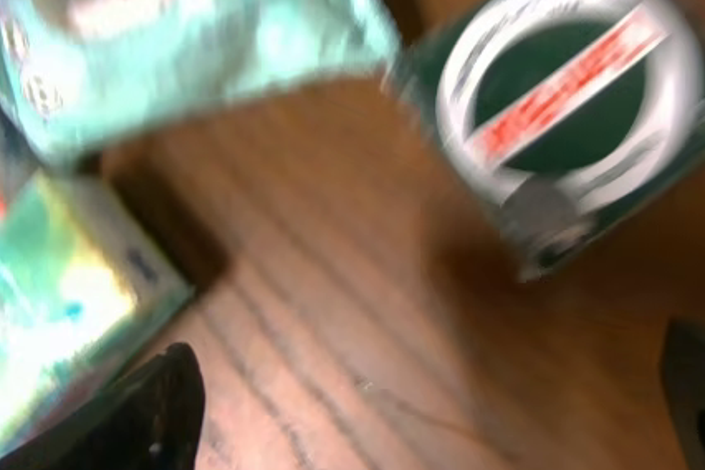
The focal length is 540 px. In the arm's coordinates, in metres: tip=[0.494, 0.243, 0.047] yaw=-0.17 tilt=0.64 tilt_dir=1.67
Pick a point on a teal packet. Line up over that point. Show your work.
Teal packet: pixel (164, 23)
Where the gripper would land: (453, 346)
Gap right in the image ≈ -0.067 m
Gap up in the image ≈ 0.080 m
Image right, in the arm's axes = (cos(yaw), sin(yaw)) = (cos(-0.17), sin(-0.17)) = (0.986, -0.169)
Image up, in the arm's axes = (-sin(yaw), cos(yaw)) = (0.169, 0.986)
Move = gap right * image right + gap up * image up = -0.067 * (0.986, -0.169) + 0.080 * (0.169, 0.986) = (-0.053, 0.090) m
Goal = tip + move = (0.494, 0.243) + (-0.053, 0.090) = (0.441, 0.333) m
Distance to move = sqrt((-0.053)^2 + 0.090^2) = 0.104 m
Already lined up (within 0.02 m)? 0.104 >= 0.02, so no
